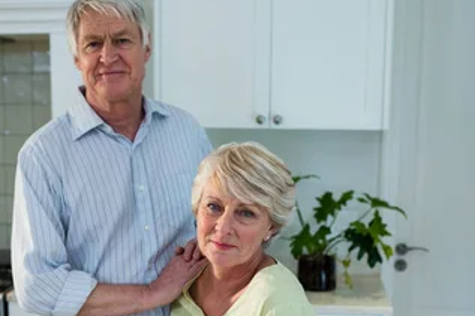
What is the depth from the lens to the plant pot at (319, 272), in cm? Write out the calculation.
Edge pixels: (297, 272), (336, 272)
Physical size across the view: about 14.6 cm
Size in the image = 336 - 297 = 39 px
Focal length: about 810 px
Depth = focal length * physical size / size in the image = 810 * 14.6 / 39 = 303.2 cm
